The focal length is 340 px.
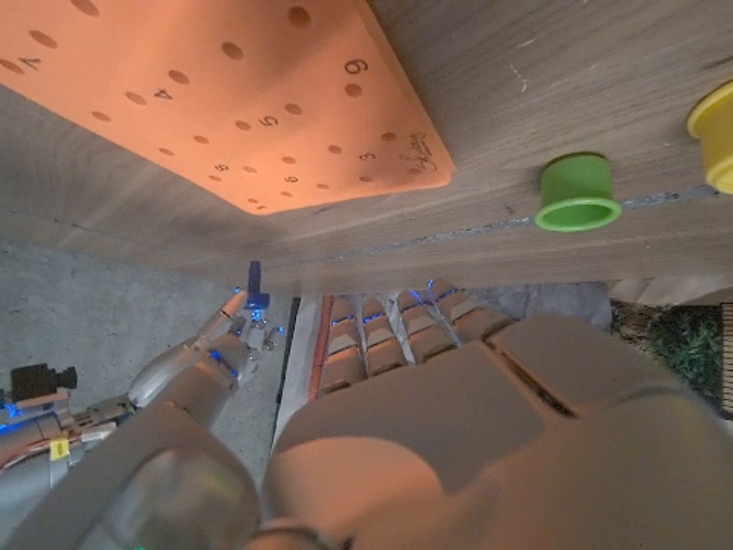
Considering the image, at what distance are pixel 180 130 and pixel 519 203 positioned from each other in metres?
0.26

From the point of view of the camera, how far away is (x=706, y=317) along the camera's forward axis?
39.3 cm

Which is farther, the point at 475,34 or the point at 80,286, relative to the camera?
the point at 80,286

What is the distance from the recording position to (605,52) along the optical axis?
5.71 inches

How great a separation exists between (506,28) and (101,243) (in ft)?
2.14

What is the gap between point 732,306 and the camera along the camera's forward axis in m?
0.38

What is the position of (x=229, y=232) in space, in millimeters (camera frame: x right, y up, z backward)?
(-172, 48, -441)

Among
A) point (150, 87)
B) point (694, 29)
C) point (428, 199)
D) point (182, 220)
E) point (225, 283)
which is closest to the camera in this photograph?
point (694, 29)

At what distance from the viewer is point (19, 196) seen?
1.292 feet

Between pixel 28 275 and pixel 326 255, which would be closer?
pixel 326 255

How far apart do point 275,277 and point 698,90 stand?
634mm

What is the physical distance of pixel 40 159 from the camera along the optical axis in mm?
302

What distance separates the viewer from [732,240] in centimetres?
30.6

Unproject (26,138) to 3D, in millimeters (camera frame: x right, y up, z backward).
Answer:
(-254, 94, -268)

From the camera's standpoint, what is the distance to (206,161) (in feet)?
0.83

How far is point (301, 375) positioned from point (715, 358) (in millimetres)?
779

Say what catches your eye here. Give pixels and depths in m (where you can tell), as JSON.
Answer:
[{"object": "orange peg board", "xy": [205, 106], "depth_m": 0.196}, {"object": "green peg", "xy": [574, 194], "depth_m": 0.201}, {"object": "blue peg", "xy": [255, 283]}]

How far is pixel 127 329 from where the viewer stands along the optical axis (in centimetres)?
73.1
